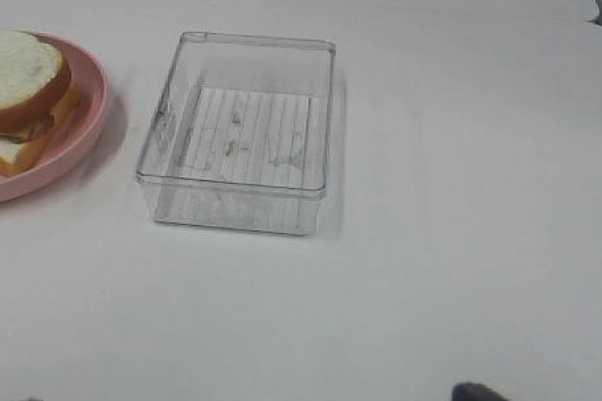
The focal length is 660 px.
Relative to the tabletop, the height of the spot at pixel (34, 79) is 5.4 centimetres.
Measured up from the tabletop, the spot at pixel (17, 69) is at 5.4 centimetres.
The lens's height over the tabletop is 35.1 centimetres.
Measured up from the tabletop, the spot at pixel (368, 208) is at 0.0 centimetres.
